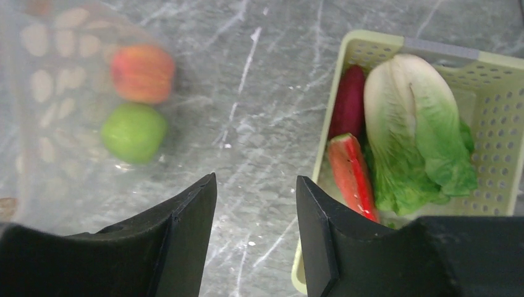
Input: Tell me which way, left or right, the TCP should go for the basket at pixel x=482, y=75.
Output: right
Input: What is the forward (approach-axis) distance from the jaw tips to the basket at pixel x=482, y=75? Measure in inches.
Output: 7 inches
